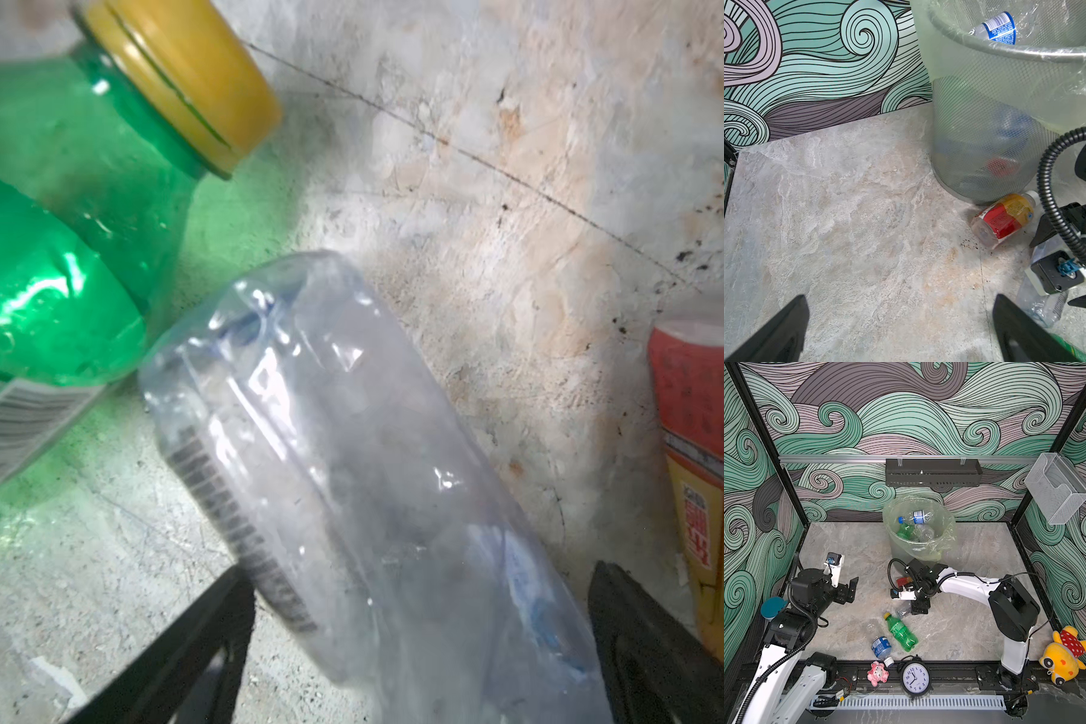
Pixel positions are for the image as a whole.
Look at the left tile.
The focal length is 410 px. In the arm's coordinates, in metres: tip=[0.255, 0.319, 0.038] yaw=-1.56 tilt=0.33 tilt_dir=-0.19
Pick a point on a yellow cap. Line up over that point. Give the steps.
Yellow cap: at (185, 79)
Where the gripper would land: (406, 517)
Error right in the image ≈ -0.042 m
Error up in the image ≈ 0.099 m
Image right, in the arm's axes = (cos(yaw), sin(yaw)) = (cos(-1.56), sin(-1.56)) = (0.011, -1.000)
Image up, in the arm's axes = (-sin(yaw), cos(yaw)) = (1.000, 0.011)
Move = error right × image right + error up × image up = -0.042 × (0.011, -1.000) + 0.099 × (1.000, 0.011) = (0.099, 0.043) m
Goal = tip + move = (0.255, 0.319) + (0.099, 0.043) = (0.354, 0.362) m
Length of the move = √(0.099² + 0.043²) = 0.108 m
Lined up before moving (within 0.02 m)? 0.108 ≥ 0.02, so no
